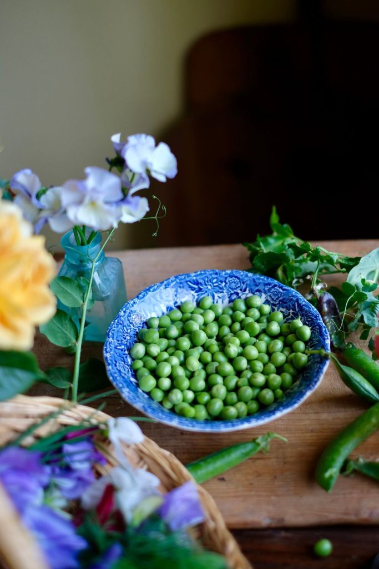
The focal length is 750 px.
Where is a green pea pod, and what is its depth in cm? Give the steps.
Location: (228, 457)
Opposite edges: (191, 473), (283, 437)
Apparent size = √((283 - 191)² + (473 - 437)²) = 99 px
True size ≈ 6.5 cm
Distance from the camera = focal length · true size / apparent size = 750 · 6.5 / 99 = 49.2 cm
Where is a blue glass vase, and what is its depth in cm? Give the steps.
Location: (100, 284)
Opposite edges: (71, 231), (104, 340)
Apparent size = √((104 - 71)² + (340 - 231)²) = 114 px
True size ≈ 8.8 cm
Distance from the camera = focal length · true size / apparent size = 750 · 8.8 / 114 = 57.9 cm
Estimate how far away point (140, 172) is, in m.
0.474
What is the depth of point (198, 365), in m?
0.528
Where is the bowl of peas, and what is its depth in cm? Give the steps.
Location: (216, 350)
Opposite edges: (104, 355), (329, 347)
Apparent size = √((329 - 104)² + (355 - 347)²) = 225 px
True size ≈ 16.1 cm
Distance from the camera = focal length · true size / apparent size = 750 · 16.1 / 225 = 53.7 cm
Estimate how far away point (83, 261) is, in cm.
55.1
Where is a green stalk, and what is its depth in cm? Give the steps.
Location: (83, 322)
Opposite edges: (72, 400), (114, 228)
Apparent size = √((114 - 72)² + (400 - 228)²) = 177 px
True size ≈ 12.1 cm
Distance from the camera = focal length · true size / apparent size = 750 · 12.1 / 177 = 51.3 cm
